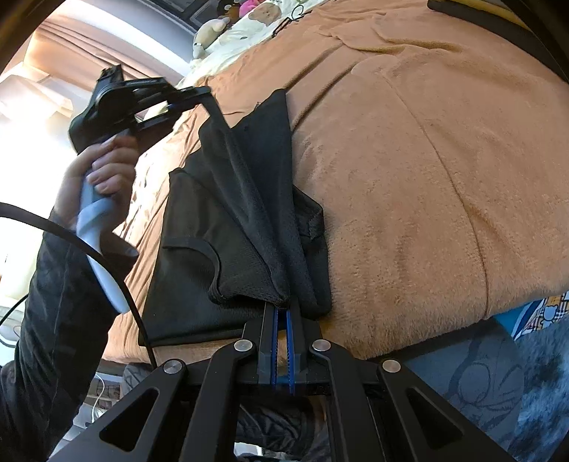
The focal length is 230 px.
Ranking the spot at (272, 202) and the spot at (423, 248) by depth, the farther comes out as the spot at (272, 202).
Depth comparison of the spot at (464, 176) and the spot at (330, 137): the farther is the spot at (330, 137).
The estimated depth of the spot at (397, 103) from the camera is 13.1 cm.
